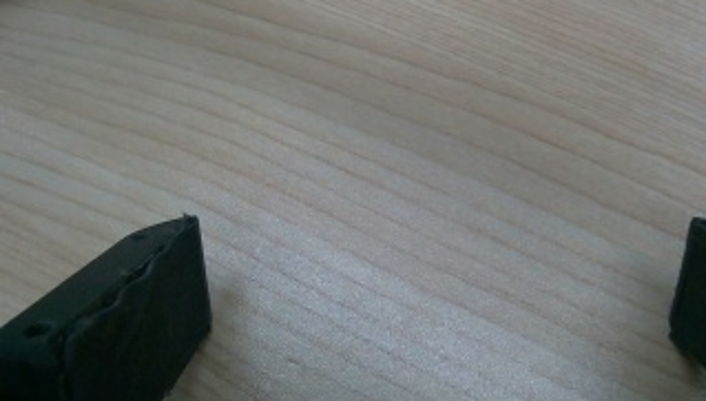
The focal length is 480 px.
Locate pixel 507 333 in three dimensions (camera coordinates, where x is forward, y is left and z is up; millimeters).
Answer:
(92, -31, -26)

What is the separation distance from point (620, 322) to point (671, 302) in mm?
12

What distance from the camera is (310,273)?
10.2 centimetres

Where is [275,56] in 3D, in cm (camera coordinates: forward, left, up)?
(13.0, 2.0, 3.8)

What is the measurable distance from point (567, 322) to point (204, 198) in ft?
0.271

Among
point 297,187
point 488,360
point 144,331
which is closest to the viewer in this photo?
point 144,331

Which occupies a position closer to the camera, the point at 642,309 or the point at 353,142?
the point at 642,309

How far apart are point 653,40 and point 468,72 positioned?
52 mm

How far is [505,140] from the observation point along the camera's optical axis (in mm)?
112

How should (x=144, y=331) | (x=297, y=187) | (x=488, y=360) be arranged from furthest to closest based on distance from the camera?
(x=297, y=187)
(x=488, y=360)
(x=144, y=331)

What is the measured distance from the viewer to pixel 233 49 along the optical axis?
133mm

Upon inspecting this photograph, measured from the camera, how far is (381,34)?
0.430 feet

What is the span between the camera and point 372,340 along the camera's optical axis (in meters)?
0.095

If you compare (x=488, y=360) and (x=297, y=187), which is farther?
(x=297, y=187)

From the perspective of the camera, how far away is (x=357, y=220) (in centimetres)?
10.6

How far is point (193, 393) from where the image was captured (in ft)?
0.307

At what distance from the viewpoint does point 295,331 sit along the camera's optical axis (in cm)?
9.7

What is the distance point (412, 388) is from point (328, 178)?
0.161 feet

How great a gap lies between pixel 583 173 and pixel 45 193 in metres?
0.124

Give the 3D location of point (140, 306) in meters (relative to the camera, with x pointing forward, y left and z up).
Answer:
(0.068, 0.029, -0.014)

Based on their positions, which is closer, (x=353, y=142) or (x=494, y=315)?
(x=494, y=315)

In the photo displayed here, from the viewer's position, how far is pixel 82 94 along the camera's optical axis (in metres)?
0.130

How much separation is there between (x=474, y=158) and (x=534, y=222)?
0.067 ft
